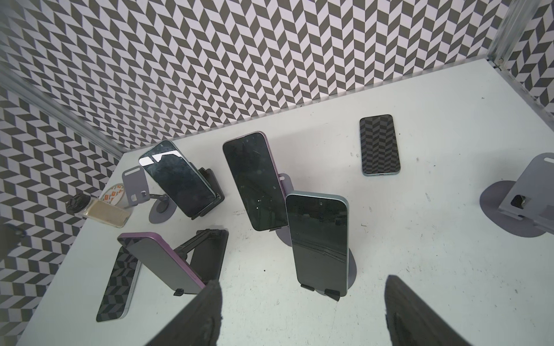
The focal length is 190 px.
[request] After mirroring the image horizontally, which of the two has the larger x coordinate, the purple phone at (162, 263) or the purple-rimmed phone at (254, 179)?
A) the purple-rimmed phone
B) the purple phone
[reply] B
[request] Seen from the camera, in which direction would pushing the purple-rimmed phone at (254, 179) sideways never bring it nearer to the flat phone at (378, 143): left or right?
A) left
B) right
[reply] A
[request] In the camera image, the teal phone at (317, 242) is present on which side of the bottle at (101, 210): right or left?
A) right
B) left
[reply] A
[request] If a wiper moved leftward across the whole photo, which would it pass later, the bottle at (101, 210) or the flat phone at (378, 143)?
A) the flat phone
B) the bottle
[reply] B
